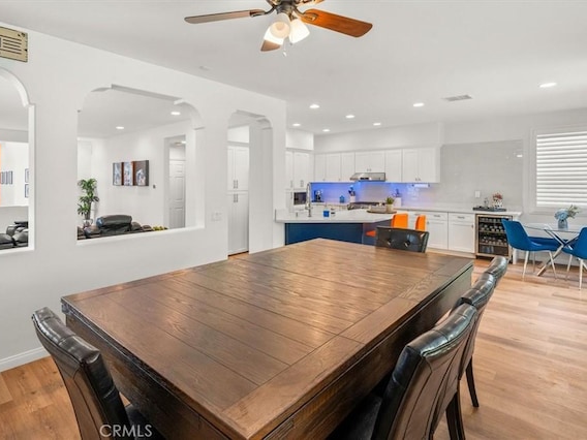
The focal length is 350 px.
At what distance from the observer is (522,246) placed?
16.8ft

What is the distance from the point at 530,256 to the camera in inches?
246

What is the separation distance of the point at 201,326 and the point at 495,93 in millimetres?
4922

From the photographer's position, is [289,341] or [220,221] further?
[220,221]

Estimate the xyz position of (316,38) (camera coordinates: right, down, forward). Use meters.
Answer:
(0.19, -1.51, 2.89)

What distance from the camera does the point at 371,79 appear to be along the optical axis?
13.1ft

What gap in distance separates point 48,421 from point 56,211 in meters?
1.56

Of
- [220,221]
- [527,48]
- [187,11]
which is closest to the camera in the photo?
[187,11]

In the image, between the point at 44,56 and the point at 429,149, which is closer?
the point at 44,56

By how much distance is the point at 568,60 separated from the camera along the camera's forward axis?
11.2ft

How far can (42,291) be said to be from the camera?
9.06 feet

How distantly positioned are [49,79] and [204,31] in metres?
1.28

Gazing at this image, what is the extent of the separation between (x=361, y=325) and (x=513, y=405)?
5.42ft

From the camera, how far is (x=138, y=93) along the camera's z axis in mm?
3482

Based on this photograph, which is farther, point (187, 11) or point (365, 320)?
point (187, 11)

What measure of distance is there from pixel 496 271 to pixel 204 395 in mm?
1517

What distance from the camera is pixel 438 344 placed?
0.95 m

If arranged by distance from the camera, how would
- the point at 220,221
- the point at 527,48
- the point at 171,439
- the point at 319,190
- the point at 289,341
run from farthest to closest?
the point at 319,190, the point at 220,221, the point at 527,48, the point at 289,341, the point at 171,439

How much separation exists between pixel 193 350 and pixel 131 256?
8.26 ft

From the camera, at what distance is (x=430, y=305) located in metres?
1.73

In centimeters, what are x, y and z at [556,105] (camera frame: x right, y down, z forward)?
(405, -176, 540)

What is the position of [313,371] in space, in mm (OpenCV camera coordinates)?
(58, 438, 1007)

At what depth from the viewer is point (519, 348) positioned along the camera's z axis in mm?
3002
